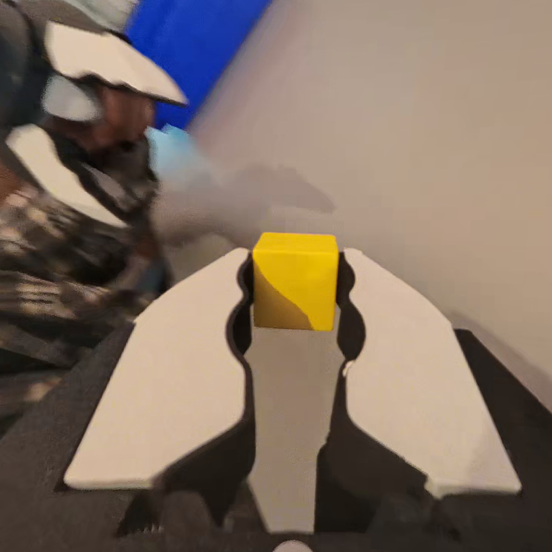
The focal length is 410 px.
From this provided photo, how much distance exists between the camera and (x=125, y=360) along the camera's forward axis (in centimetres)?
8.5

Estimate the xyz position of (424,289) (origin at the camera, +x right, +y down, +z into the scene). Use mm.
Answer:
(117, 11, 315)

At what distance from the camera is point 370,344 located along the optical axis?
0.088 m

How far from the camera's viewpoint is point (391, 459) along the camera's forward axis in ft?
0.211

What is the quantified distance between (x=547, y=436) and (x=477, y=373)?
0.016m

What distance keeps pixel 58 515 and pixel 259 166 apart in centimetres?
49.2

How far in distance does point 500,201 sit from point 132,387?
296mm

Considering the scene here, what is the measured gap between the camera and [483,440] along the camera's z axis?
0.067 m

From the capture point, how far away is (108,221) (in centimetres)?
26.8

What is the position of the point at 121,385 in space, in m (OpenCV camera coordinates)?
(-0.029, 0.021, 0.079)

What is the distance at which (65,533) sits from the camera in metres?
0.056

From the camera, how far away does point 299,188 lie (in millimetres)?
456

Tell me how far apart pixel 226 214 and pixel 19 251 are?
0.245 m

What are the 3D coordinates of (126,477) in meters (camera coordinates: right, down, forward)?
(-0.023, 0.031, 0.063)

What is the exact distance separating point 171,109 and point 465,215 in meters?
0.524

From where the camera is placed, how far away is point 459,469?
0.205 feet

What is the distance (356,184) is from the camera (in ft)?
1.301
